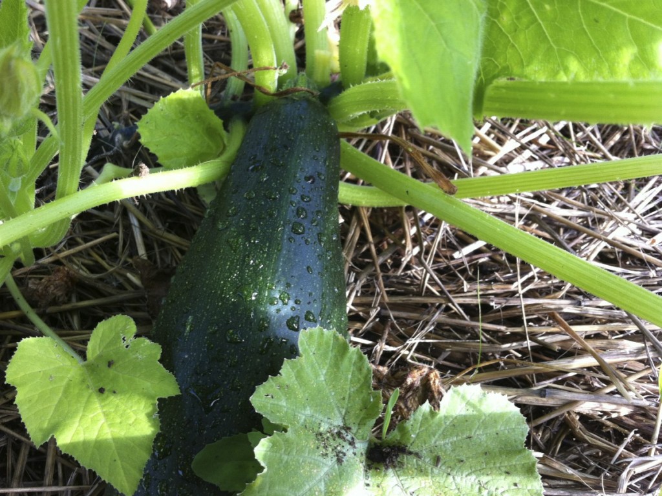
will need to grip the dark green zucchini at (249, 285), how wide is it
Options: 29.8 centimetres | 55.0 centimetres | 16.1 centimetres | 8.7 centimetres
8.7 centimetres
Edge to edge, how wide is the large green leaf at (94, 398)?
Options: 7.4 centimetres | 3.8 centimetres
7.4 centimetres
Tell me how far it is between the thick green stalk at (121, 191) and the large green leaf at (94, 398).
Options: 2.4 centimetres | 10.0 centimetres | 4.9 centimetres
10.0 centimetres
